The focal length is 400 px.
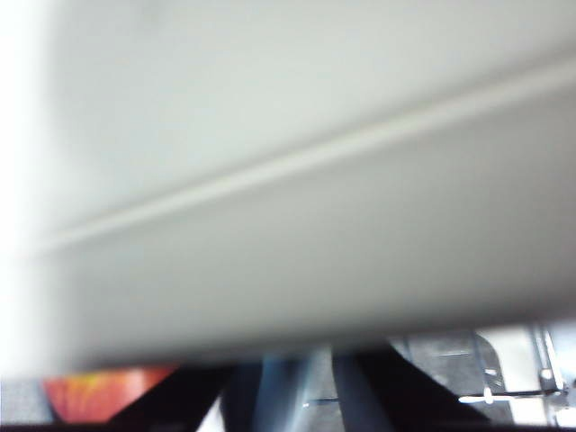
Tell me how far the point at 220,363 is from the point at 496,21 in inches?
4.64

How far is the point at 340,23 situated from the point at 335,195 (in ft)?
0.199

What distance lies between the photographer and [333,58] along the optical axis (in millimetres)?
132

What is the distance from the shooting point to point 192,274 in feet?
0.398

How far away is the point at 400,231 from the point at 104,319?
0.100 metres

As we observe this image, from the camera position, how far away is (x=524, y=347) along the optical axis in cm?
19.3

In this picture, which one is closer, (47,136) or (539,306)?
(539,306)

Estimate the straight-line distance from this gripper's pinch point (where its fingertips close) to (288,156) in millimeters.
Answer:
49

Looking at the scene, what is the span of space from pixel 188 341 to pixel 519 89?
116 millimetres

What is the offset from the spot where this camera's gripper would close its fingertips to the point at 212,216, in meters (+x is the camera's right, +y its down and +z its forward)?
(-0.027, -0.029, 0.003)

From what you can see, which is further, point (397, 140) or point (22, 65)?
point (22, 65)

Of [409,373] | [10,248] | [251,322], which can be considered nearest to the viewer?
[409,373]

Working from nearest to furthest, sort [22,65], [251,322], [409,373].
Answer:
[409,373], [251,322], [22,65]

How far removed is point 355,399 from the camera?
0.089 meters

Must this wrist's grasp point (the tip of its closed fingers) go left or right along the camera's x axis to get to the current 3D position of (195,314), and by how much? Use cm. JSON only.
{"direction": "left", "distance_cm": 3.0}

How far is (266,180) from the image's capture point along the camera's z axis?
125mm

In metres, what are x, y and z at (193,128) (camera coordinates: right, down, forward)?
(-0.037, -0.032, 0.149)

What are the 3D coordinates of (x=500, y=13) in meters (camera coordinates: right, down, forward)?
(0.059, -0.058, 0.117)

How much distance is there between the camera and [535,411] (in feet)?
0.620

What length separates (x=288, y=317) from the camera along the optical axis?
108 millimetres

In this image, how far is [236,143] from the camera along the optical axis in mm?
140

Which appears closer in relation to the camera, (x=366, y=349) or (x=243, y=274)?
(x=366, y=349)

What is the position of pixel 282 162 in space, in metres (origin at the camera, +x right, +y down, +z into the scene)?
(-0.004, -0.017, 0.129)

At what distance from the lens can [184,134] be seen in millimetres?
150

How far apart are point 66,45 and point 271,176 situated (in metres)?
0.133

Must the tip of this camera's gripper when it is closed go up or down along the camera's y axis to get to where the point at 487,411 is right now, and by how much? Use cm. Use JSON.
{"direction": "down", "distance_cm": 6.6}

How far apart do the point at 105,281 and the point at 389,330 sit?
9.6cm
